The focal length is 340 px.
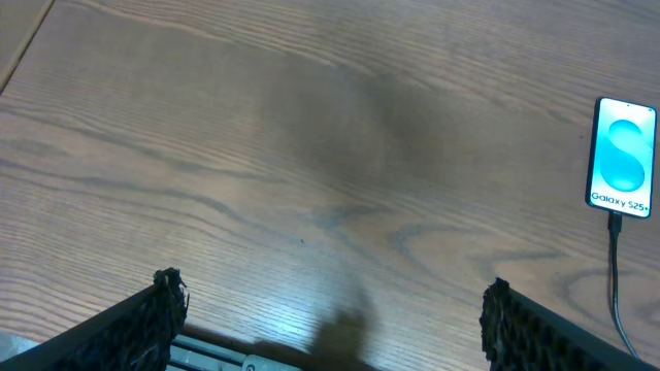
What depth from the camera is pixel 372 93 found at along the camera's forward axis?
467 mm

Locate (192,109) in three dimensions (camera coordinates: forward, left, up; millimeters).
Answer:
(464, 194, 105)

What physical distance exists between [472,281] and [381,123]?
232 millimetres

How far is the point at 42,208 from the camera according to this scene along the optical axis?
1.426ft

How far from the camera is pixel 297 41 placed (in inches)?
19.26

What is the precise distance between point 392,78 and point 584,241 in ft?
1.059

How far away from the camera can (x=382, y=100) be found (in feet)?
1.522

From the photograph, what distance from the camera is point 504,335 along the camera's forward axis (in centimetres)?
8.8

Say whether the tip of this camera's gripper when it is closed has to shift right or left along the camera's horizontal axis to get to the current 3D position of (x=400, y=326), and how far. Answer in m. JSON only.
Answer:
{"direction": "right", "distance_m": 0.082}

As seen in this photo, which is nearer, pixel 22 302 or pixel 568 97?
pixel 22 302

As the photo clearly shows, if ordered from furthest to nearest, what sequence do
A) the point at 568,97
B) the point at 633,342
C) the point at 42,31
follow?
the point at 42,31, the point at 568,97, the point at 633,342

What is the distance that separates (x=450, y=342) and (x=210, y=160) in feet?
1.228

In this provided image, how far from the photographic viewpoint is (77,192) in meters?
0.439

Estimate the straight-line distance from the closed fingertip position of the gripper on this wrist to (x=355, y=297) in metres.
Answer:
0.325

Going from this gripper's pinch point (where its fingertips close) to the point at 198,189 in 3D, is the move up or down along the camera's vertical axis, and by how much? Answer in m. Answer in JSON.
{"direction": "up", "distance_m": 0.029}

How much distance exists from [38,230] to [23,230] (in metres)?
0.020

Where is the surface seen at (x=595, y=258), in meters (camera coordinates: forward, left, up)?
(0.407, -0.324, -0.089)

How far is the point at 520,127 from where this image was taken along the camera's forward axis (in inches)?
17.73

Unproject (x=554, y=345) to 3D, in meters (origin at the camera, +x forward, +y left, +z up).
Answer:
(0.069, -0.046, -0.033)

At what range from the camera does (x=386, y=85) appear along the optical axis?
470 millimetres

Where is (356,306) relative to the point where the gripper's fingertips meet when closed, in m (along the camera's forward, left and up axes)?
(0.305, -0.030, -0.111)

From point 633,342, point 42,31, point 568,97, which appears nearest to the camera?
point 633,342

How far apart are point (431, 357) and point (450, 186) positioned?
8.15 inches

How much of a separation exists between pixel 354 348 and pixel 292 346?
7.2 centimetres

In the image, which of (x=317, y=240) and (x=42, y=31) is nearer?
(x=317, y=240)

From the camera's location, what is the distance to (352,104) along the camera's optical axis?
1.518 feet
